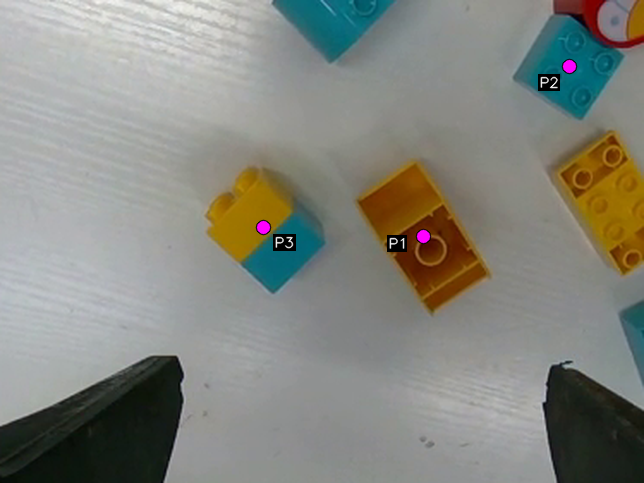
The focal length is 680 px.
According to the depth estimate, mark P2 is twenty-eight centimetres from the camera.
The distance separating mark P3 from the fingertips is fourteen centimetres.
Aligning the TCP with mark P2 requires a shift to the right.
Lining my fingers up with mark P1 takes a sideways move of two centimetres to the right.
